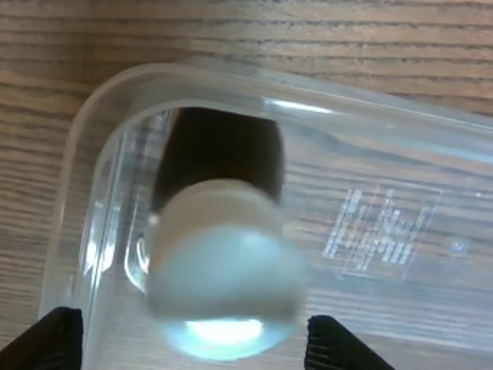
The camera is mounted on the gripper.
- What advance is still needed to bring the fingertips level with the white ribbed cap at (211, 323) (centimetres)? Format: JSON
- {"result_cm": 3.0}
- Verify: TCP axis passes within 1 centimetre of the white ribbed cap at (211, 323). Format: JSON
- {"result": false}
